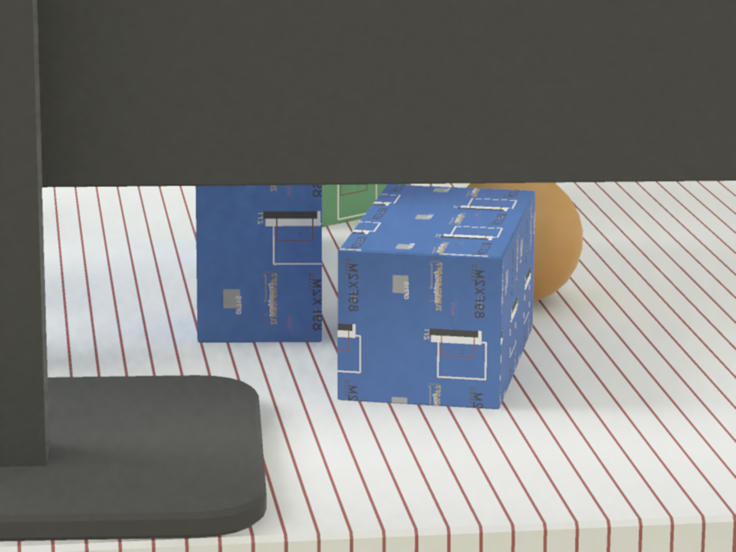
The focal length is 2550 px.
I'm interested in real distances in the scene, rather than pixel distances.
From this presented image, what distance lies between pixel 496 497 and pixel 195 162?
17.0cm

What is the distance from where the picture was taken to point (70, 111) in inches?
37.69

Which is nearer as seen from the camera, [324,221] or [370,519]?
[370,519]

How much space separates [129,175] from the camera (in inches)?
37.99

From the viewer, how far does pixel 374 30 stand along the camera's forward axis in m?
0.96

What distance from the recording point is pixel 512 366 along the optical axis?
1106 mm

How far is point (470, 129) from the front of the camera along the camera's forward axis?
3.179 ft

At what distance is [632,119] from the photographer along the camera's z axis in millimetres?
972

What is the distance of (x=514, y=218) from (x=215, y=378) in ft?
0.49

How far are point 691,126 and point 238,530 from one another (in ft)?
0.76

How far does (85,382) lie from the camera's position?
1067mm

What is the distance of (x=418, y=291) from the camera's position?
41.68 inches

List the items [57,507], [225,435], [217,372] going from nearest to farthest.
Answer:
[57,507] < [225,435] < [217,372]

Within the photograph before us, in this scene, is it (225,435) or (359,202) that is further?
(359,202)

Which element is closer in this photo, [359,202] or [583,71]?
[583,71]

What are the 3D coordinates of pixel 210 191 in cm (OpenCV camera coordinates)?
(-7.0, -3.8, 114.0)

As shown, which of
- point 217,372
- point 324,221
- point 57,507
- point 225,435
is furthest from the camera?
point 324,221

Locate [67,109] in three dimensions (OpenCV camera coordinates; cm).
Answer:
(-11.3, -6.2, 95.7)

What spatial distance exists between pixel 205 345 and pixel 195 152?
0.677 ft

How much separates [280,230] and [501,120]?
202 millimetres

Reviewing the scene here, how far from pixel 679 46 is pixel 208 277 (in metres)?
0.28

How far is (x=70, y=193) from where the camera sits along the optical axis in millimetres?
1444

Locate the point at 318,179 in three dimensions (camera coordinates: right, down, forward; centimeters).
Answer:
(-1.9, -3.7, 97.0)
